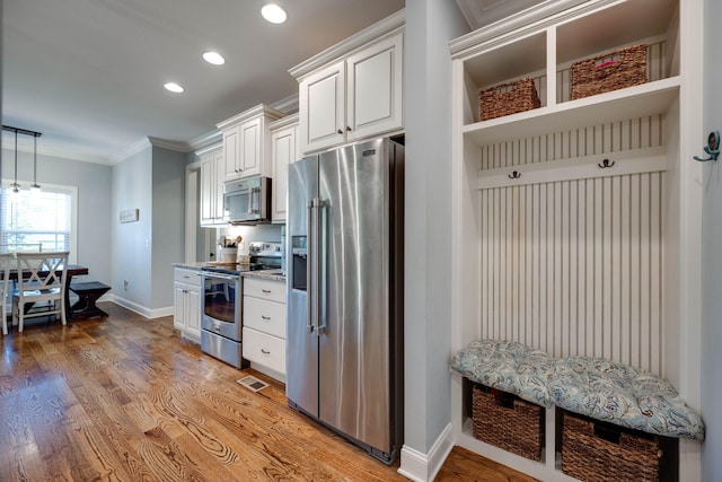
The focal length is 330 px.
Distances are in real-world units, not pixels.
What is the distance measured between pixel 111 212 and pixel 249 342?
195 inches

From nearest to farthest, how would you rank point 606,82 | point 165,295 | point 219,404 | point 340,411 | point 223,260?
point 606,82 < point 340,411 < point 219,404 < point 223,260 < point 165,295

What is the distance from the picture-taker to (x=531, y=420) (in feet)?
5.72

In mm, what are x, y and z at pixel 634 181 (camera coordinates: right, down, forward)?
(1501, -328, 1792)

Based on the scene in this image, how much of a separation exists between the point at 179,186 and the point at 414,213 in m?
4.72

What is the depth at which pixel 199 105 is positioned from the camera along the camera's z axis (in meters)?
3.71

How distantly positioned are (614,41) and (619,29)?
96 mm

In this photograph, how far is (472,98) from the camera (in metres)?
2.18

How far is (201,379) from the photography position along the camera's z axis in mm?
2801

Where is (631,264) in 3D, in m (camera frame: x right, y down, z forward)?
(1.49, 0.13, 1.81)

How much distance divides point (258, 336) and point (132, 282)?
380 cm

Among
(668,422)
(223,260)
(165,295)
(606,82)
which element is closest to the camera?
(668,422)

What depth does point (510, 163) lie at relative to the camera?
85.0 inches

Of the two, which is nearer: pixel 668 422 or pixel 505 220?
pixel 668 422

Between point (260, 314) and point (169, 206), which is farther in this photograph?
point (169, 206)

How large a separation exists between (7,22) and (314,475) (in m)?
3.69

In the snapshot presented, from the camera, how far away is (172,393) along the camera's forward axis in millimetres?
2561

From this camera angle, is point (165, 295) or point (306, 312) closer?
point (306, 312)

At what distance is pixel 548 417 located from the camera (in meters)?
1.68

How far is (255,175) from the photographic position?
3.34m

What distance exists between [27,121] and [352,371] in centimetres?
534

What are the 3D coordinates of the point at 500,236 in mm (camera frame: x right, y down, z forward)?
(940, -30, 2203)

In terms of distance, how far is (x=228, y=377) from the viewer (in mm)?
2859
